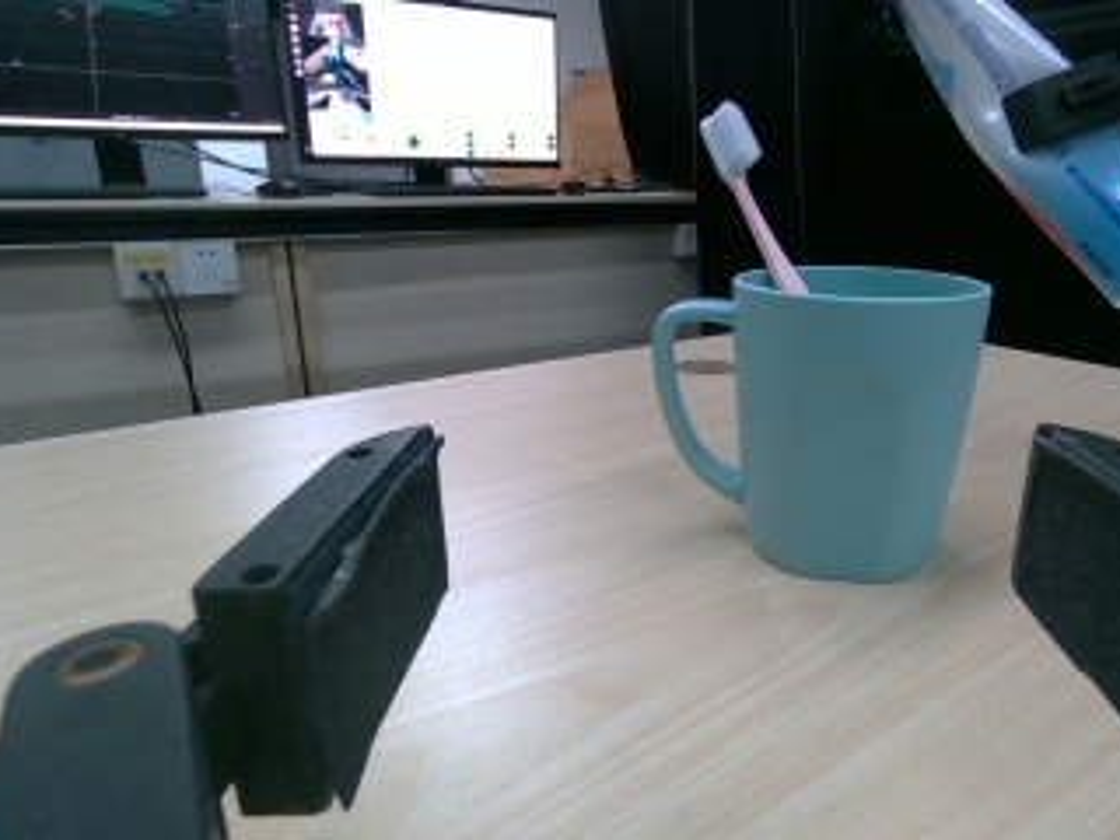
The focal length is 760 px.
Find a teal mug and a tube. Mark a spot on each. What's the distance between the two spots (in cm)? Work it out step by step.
Teal mug: pixel (859, 351), depth ≈ 23.2 cm
Tube: pixel (1090, 183), depth ≈ 28.1 cm
Difference across the image ≈ 12.0 cm
Depth difference = 28.1 - 23.2 = 4.9 cm
Straight-line distance = √(difference across the image² + depth difference²) = √(12.0² + 4.9²) = 13.0 cm
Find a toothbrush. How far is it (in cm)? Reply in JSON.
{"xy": [729, 134], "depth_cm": 29.2}
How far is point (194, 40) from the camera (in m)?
1.456
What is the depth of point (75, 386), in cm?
118.8
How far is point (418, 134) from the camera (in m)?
1.692
